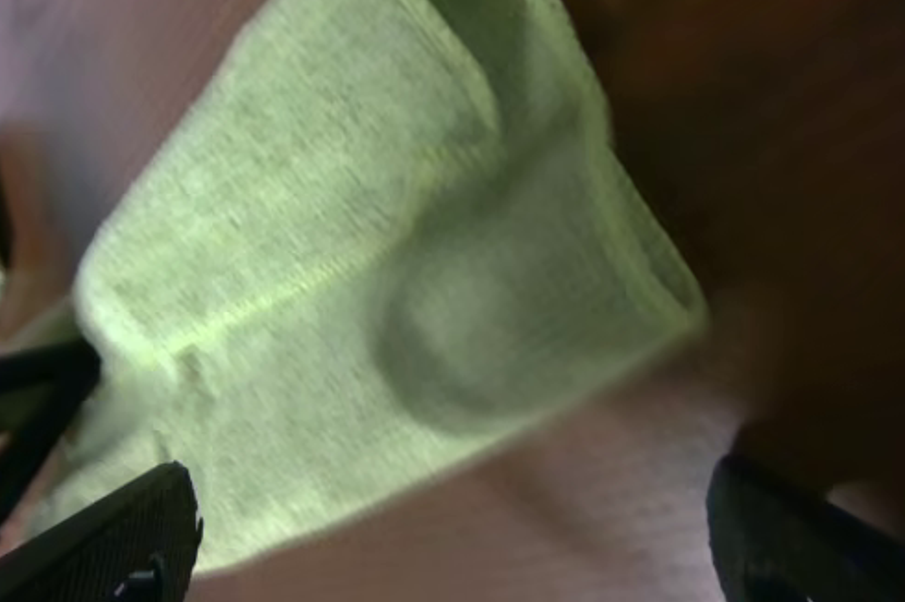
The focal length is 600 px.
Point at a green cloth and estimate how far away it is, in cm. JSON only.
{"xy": [385, 272], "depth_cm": 12.9}
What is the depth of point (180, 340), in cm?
18.5
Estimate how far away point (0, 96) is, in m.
0.350
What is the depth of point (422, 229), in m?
0.122
